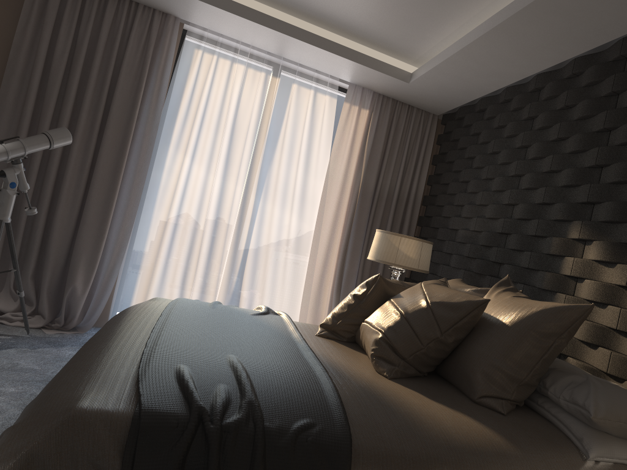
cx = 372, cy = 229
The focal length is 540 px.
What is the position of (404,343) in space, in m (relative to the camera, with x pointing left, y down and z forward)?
(-0.13, 0.46, 2.19)

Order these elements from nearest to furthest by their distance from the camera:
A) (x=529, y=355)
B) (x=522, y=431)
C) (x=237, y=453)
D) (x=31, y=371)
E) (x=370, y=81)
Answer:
(x=237, y=453) < (x=522, y=431) < (x=529, y=355) < (x=31, y=371) < (x=370, y=81)

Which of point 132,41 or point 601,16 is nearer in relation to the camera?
point 601,16

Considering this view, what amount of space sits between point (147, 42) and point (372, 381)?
3.41 metres

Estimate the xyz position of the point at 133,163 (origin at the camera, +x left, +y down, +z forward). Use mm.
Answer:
(1824, -508, 4112)

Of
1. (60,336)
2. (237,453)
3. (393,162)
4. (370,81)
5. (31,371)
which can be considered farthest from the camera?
(393,162)

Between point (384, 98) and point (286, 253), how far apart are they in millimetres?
1700

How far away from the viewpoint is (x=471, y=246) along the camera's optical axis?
3944 millimetres

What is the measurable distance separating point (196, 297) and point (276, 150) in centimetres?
142

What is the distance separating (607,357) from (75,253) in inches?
139

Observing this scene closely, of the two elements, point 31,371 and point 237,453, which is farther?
point 31,371

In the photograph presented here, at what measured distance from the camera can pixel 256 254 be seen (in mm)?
4651

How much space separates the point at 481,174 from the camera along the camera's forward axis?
414cm

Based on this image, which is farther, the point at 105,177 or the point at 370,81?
the point at 370,81

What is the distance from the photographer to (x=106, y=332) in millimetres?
2086

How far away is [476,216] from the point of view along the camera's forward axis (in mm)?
4045

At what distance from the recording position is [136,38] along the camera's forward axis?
13.5 ft

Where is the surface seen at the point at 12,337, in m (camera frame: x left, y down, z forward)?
(2.33, 0.70, 3.48)

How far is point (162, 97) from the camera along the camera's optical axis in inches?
166

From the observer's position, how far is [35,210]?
3452 mm

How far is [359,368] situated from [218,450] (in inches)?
35.6

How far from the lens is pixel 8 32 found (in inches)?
151

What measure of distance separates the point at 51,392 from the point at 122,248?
2845 millimetres
